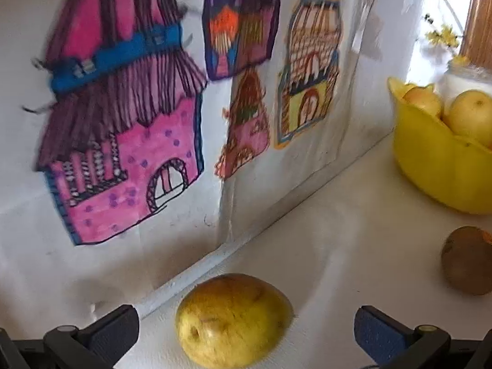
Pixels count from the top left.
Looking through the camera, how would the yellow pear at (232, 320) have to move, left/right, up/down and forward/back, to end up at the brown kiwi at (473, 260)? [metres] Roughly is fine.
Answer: 0.18 right, 0.02 up and 0.07 forward
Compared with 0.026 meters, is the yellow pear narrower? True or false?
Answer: False
